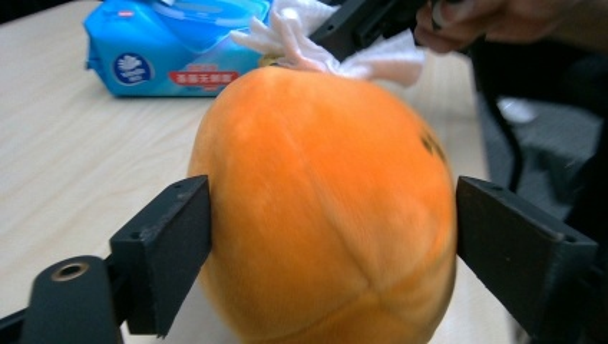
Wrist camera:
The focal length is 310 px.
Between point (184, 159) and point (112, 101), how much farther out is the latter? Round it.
~5 cm

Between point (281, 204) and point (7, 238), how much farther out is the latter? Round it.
~11 cm

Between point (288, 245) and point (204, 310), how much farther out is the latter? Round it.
~8 cm

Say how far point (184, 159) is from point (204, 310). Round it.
~12 cm

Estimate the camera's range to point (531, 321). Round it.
~7 cm

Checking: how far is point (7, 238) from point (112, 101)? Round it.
~15 cm

